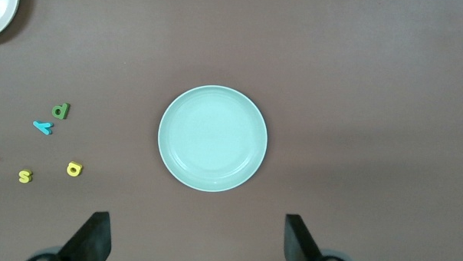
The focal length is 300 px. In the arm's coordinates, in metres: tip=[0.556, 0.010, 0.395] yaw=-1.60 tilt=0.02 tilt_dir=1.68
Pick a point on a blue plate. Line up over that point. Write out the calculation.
Blue plate: at (213, 130)
Going straight down, the gripper lands at: (215, 119)
Error right in the image ≈ -0.003 m
Error up in the image ≈ -0.021 m
Image right, in the arm's axes = (cos(yaw), sin(yaw)) = (cos(-1.60), sin(-1.60)) = (-0.029, -1.000)
Image up, in the arm's axes = (-sin(yaw), cos(yaw)) = (1.000, -0.029)
Move = error right × image right + error up × image up = -0.003 × (-0.029, -1.000) + (-0.021) × (1.000, -0.029) = (-0.021, 0.004) m
New position = tip + move = (0.556, 0.010) + (-0.021, 0.004) = (0.535, 0.014) m
Distance to move = √((-0.021)² + 0.004²) = 0.021 m
Lined up already (within 0.02 m)? 0.021 ≥ 0.02, so no
